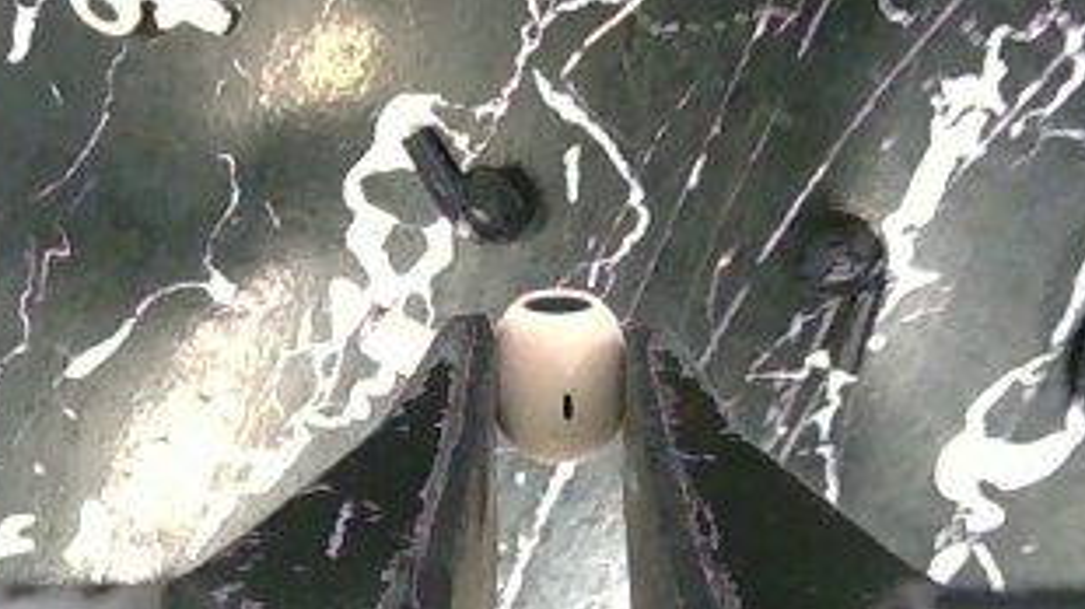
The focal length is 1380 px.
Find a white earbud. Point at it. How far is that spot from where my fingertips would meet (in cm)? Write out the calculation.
Where the fingertips would meet: at (561, 358), depth ≈ 14.9 cm
White earbud: at (558, 341), depth ≈ 14.3 cm
Ahead = object depth − fingertip depth = 14.3 − 14.9 = -0.6 cm
Right of the fingertips ≈ 0.0 cm
Down from the fingertips ≈ -0.3 cm
Straight-line distance = √(ahead² + right² + down²) = √((-0.6)² + 0.0² + (-0.3)²) = 0.7 cm
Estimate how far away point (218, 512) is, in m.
0.287
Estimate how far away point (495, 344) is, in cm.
13.8
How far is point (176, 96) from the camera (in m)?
0.285
